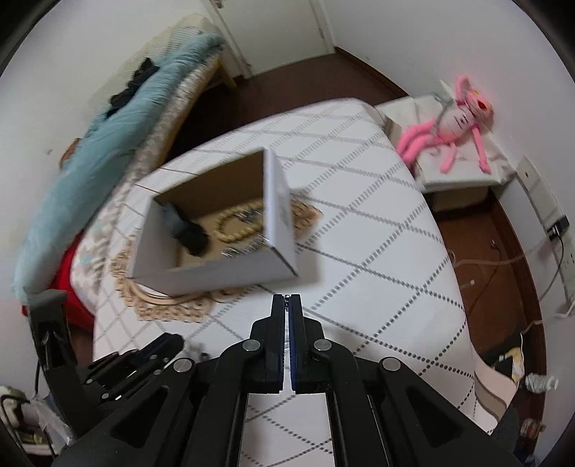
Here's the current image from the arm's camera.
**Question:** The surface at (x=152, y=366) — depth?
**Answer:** 135 mm

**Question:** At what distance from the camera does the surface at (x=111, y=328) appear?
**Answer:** 274 mm

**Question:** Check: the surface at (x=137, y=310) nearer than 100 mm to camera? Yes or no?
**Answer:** no

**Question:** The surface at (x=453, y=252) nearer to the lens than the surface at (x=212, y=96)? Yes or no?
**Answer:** yes

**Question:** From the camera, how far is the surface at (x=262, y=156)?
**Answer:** 222 mm

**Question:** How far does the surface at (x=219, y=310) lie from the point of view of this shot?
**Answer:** 228 mm

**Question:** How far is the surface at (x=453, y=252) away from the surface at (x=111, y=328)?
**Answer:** 876 mm

